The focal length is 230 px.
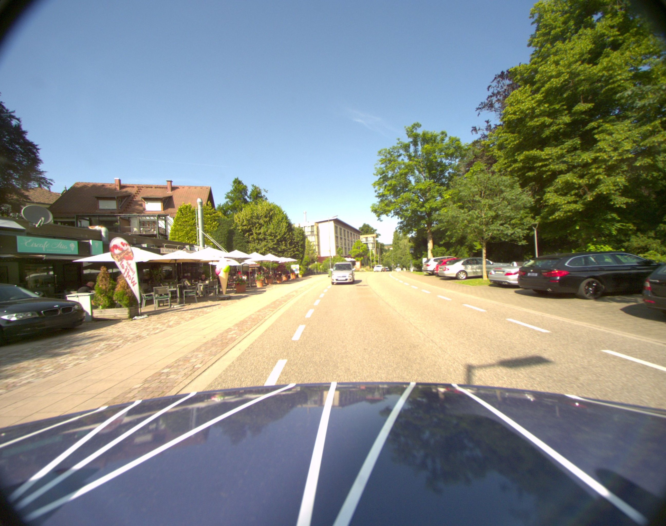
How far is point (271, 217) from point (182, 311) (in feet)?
76.9

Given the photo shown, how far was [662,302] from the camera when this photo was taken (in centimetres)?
472

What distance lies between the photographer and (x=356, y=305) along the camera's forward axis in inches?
365

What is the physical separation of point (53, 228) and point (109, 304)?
961cm

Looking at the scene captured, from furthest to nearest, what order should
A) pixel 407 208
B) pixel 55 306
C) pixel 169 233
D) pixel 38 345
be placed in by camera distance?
1. pixel 169 233
2. pixel 407 208
3. pixel 55 306
4. pixel 38 345

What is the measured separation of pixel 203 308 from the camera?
9872 mm

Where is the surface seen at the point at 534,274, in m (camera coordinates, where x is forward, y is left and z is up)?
(8.12, -6.94, -0.32)

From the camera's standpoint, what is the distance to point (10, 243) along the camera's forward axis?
8494mm

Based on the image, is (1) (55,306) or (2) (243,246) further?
(2) (243,246)

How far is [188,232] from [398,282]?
2458 cm

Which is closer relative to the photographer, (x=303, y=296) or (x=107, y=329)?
(x=107, y=329)

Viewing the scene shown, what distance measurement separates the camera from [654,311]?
4.71 meters

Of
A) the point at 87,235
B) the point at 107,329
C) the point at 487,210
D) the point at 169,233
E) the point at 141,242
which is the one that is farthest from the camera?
the point at 169,233

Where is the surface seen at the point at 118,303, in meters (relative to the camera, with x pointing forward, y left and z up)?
(7.35, 6.78, -1.20)

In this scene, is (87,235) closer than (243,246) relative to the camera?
Yes

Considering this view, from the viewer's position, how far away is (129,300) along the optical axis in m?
7.66

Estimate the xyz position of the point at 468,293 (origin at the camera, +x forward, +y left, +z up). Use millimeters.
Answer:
(11115, -6361, -1307)

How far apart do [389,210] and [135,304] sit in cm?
2498

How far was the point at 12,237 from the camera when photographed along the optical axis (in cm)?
1047

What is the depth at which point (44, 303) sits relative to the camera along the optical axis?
648 cm

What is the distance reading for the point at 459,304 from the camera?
8.62 m

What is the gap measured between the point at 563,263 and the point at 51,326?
1459 cm

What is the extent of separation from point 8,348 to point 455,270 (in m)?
18.7
